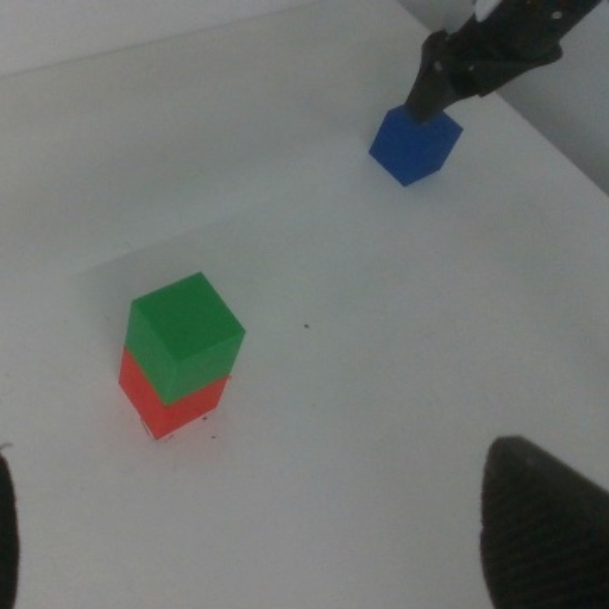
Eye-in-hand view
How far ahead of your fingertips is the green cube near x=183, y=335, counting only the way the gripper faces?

306 mm

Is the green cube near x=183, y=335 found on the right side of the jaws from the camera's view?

no

